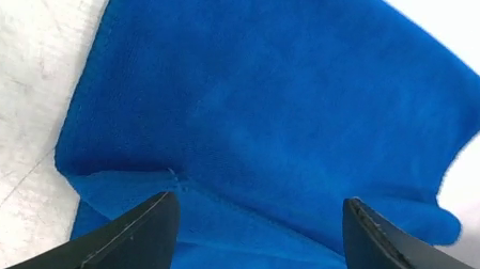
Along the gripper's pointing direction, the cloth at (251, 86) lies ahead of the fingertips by ten centimetres.
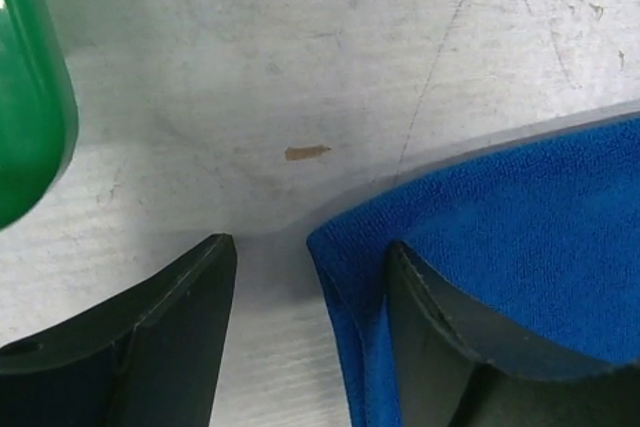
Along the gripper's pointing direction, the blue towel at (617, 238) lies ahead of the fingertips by two centimetres.
